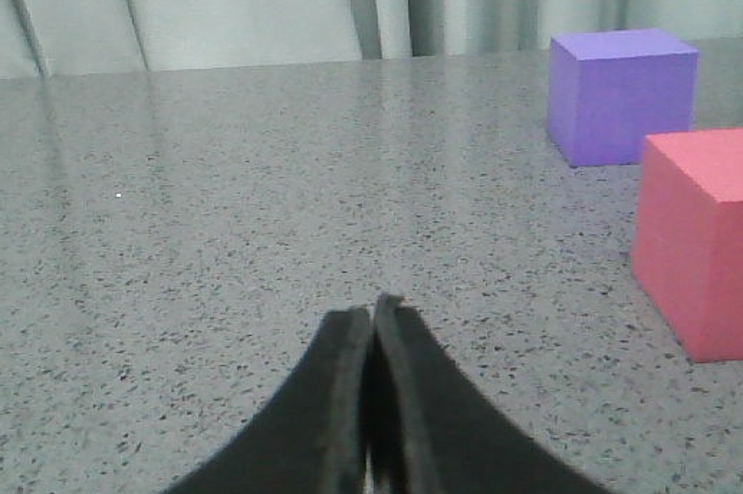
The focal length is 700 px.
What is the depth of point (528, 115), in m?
0.467
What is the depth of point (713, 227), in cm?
21.3
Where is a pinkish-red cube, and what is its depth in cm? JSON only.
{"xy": [729, 254], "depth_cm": 21.6}
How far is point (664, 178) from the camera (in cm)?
24.5
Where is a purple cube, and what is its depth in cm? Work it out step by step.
Pixel: (620, 85)
Endpoints: (550, 100), (693, 94)
Size in the image = √((693 - 550)² + (100 - 94)²) = 143 px
Actual size ≈ 7.7 cm
Depth = focal length × actual size / size in the image = 700 × 7.7 / 143 = 37.7 cm
